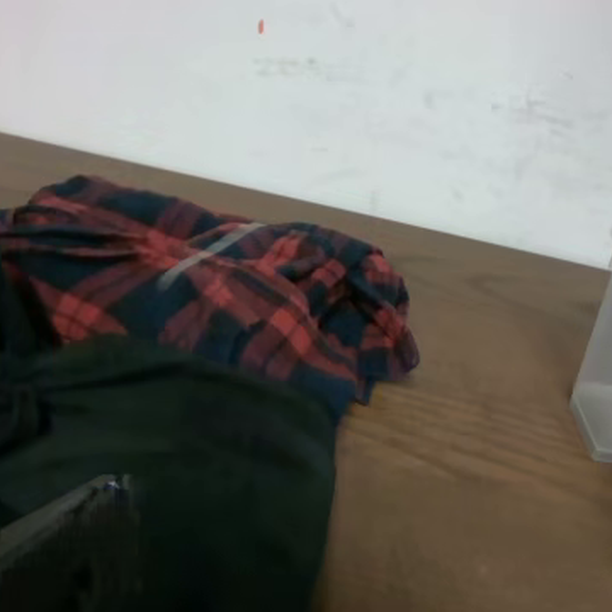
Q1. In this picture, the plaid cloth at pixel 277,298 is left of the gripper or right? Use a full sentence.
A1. The side of the gripper that the plaid cloth at pixel 277,298 is on is the left.

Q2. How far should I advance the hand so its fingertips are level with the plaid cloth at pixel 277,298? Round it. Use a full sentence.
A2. Along where the gripper points, the separation between its tips and the plaid cloth at pixel 277,298 is 22cm.

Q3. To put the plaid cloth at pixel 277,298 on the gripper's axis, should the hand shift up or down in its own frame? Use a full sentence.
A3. In gripper coordinates, the vertical direction toward the plaid cloth at pixel 277,298 is down.

